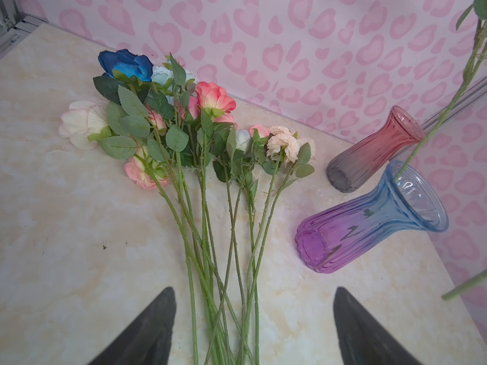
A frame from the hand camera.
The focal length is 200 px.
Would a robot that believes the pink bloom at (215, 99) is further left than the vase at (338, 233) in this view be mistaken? no
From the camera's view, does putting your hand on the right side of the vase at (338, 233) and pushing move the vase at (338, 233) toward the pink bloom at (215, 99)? yes
